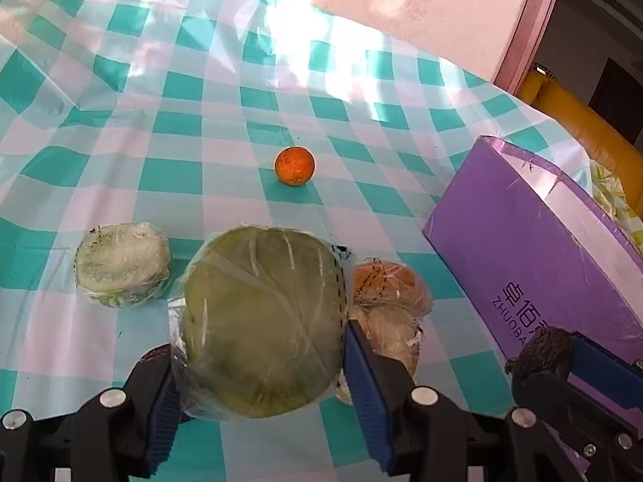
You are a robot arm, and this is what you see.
the small orange fruit width (real) (mm): 38
the purple-rimmed cardboard box observed depth (mm): 215
sensor-to-yellow seat distance (mm): 1058
